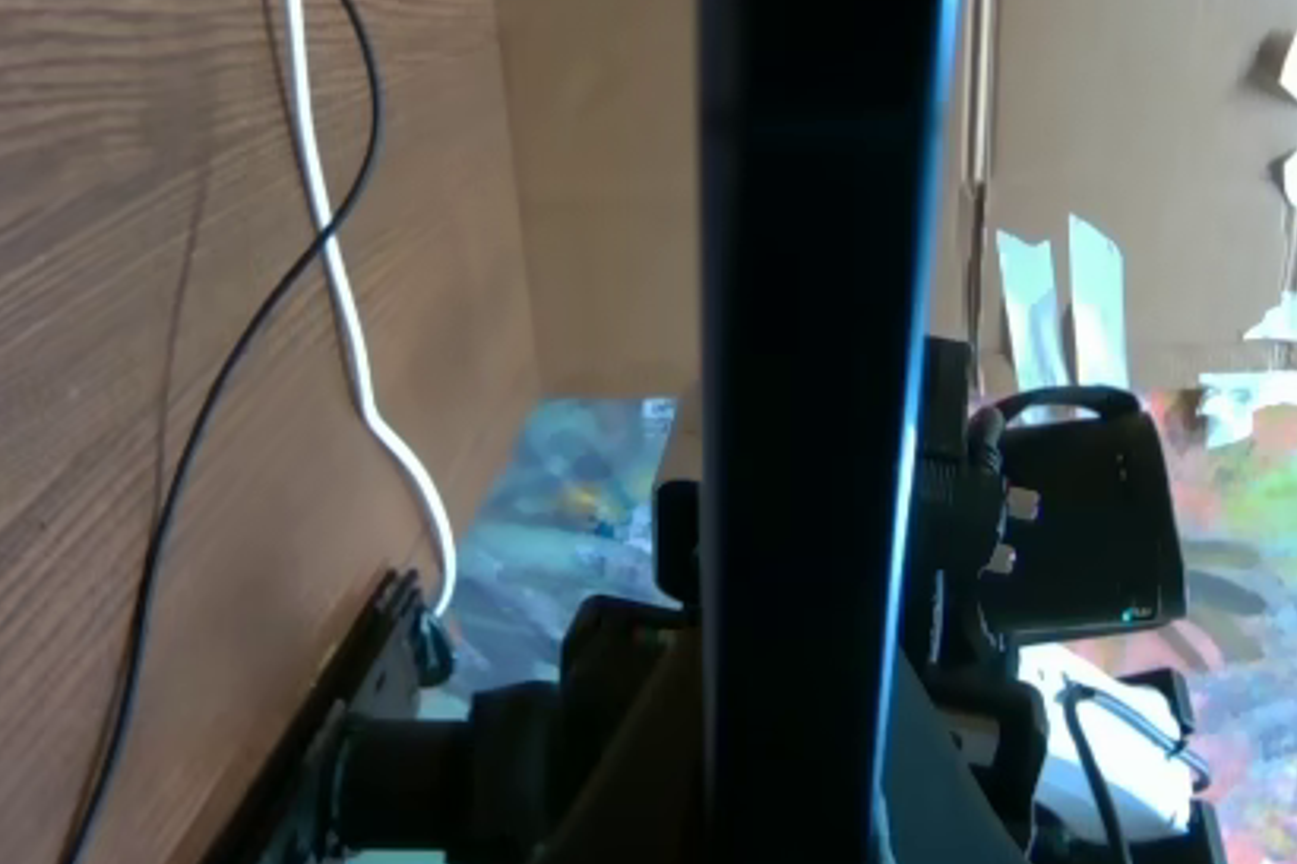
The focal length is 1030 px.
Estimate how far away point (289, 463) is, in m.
0.537
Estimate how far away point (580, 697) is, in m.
0.209
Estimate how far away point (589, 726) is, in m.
0.210
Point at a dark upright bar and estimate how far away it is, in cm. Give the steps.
Pixel: (833, 223)
Edge pixels: (703, 316), (922, 316)
Size in pixels = 922 - 703 = 219 px
Physical size ≈ 1.0 cm
Distance from the camera = focal length · physical size / size in pixels = 1030 · 1.0 / 219 = 4.7 cm
